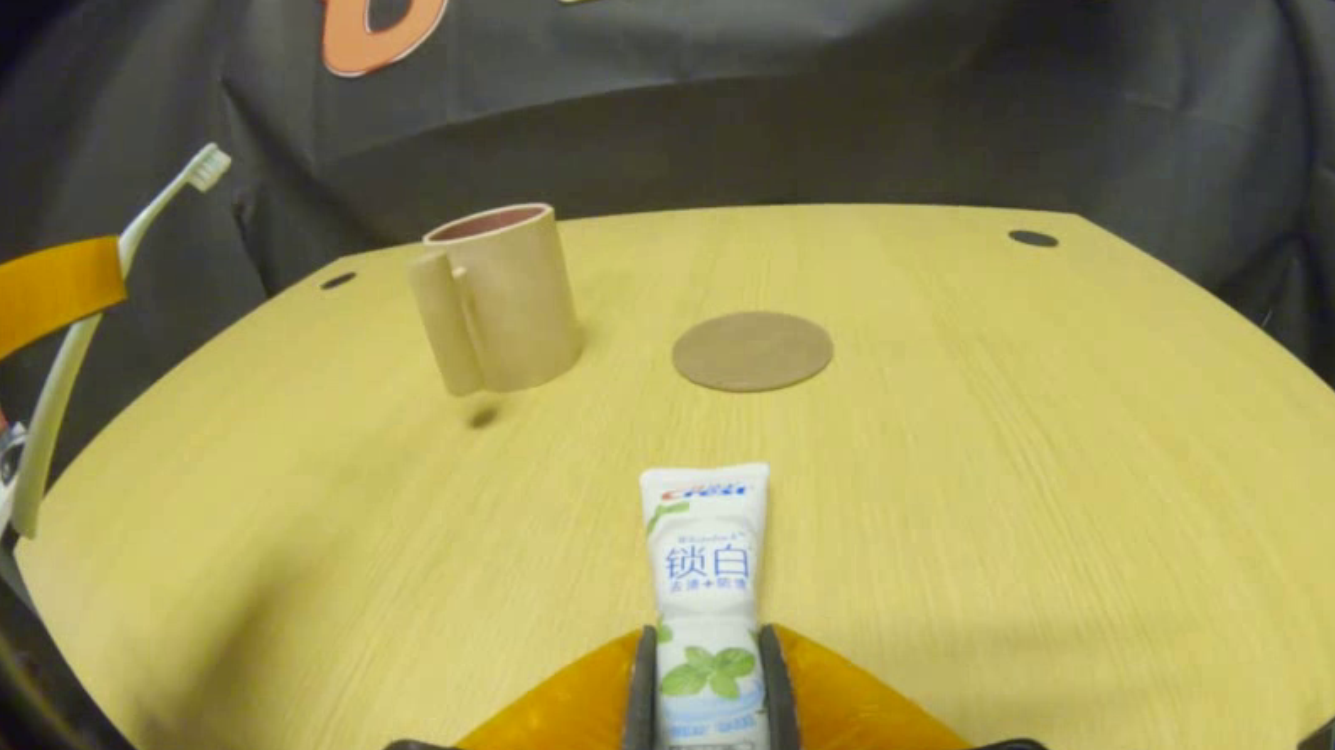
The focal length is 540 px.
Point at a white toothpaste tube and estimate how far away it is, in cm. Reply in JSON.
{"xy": [703, 567], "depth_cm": 14.7}
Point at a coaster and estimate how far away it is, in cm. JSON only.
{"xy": [752, 351], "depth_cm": 31.4}
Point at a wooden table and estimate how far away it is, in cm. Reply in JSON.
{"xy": [1071, 482], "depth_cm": 19.5}
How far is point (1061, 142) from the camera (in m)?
0.492
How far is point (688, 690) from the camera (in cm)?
10.6
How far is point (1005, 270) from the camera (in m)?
0.406
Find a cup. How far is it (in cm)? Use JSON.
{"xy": [498, 297], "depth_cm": 26.8}
